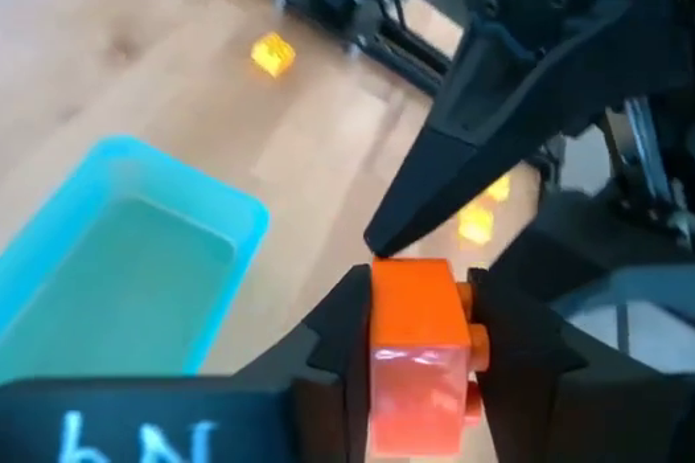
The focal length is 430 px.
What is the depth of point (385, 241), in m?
0.110
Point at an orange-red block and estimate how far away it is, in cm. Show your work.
Pixel: (411, 343)
Edges: (370, 357), (486, 358)
Size in the image = √((486 - 370)² + (358 - 357)²) = 116 px
Real size ≈ 2.3 cm
Distance = focal length · real size / size in the image = 430 · 2.3 / 116 = 8.5 cm
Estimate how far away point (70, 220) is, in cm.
29.5
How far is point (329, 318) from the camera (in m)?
0.079
